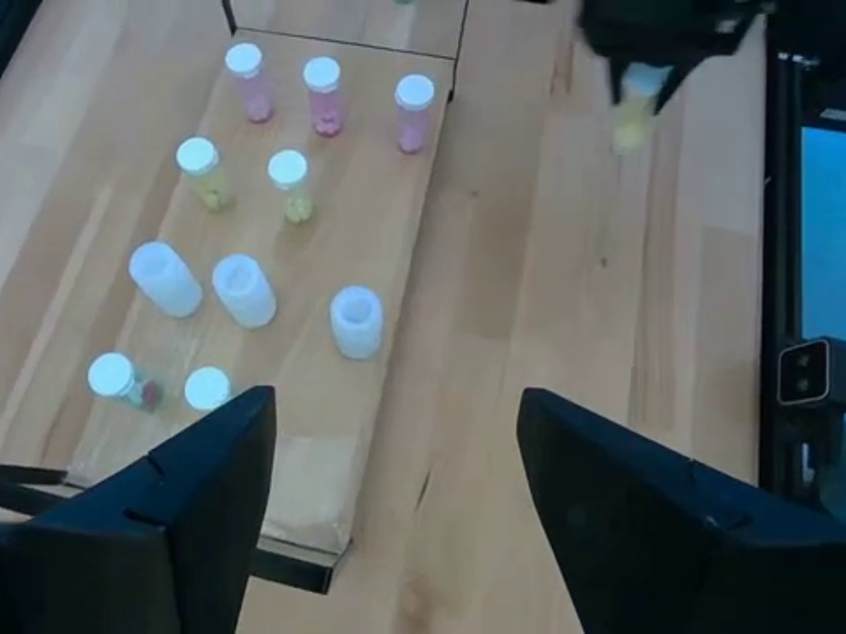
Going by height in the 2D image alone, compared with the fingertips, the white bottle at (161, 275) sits higher.
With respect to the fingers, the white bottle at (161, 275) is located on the left.
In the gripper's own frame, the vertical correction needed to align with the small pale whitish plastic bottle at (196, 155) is 29 millimeters up.
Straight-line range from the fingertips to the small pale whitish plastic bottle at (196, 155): 333 millimeters.
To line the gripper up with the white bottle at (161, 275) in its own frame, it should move 130 millimeters left and 42 millimeters down.
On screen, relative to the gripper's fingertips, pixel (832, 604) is lower.
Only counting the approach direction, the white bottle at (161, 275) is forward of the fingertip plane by 258 millimeters.
